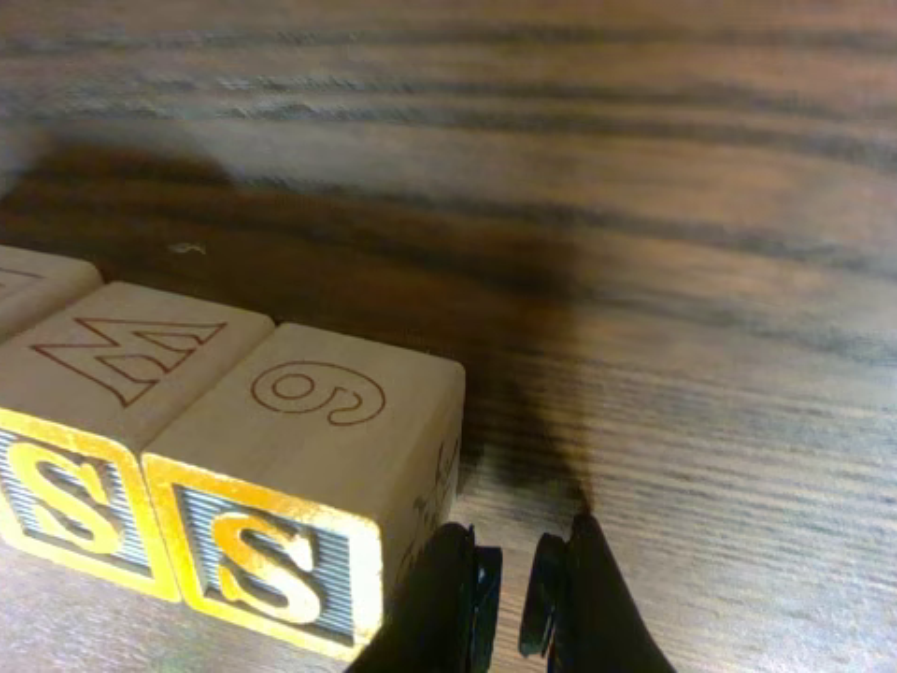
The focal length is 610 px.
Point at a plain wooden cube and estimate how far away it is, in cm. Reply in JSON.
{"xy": [307, 458], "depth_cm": 6.9}
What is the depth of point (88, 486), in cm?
7.4
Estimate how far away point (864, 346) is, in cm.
7.0
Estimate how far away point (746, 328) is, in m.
0.073
